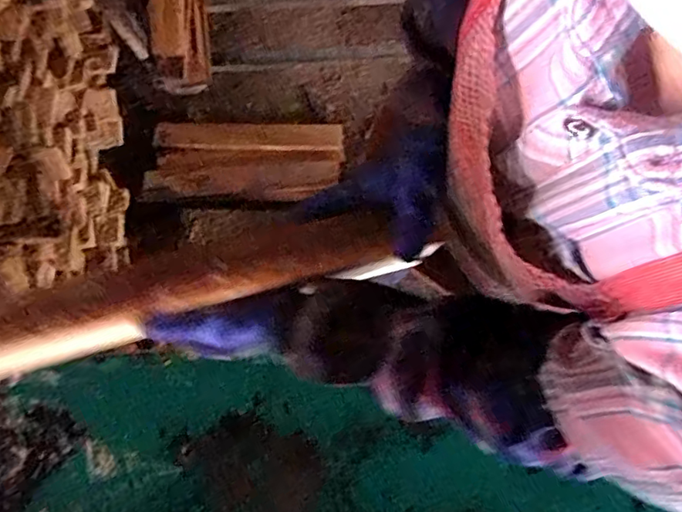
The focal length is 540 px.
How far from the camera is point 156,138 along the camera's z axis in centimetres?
147.2

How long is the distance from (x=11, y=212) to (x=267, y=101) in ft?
2.759

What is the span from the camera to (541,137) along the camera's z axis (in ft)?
0.896

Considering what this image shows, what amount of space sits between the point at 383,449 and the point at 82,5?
116.8 cm

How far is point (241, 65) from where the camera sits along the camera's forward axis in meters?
1.435

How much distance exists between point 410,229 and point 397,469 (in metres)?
0.290

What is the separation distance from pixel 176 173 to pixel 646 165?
142.0cm

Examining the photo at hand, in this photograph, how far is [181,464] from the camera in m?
0.605

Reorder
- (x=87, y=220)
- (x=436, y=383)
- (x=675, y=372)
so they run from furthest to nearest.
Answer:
1. (x=87, y=220)
2. (x=436, y=383)
3. (x=675, y=372)

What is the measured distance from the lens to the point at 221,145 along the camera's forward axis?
1.514 m

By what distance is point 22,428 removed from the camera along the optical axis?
61.0 centimetres

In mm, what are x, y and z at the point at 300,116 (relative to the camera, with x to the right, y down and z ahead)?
(-116, -400, 1551)

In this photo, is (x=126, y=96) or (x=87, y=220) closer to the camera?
(x=87, y=220)

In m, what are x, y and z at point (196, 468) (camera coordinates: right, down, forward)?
(-0.162, 0.237, 0.607)

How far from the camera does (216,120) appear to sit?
1.524 meters

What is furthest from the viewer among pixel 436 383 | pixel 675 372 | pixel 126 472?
pixel 126 472

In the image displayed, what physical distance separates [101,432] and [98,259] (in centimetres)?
70.2

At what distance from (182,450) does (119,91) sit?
1131mm

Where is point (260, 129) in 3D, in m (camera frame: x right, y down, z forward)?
(-0.229, -0.358, 1.536)

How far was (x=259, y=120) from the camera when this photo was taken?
1541 millimetres

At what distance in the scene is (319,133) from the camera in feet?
5.042

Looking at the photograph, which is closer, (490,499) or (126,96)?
(490,499)

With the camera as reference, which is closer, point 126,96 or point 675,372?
point 675,372
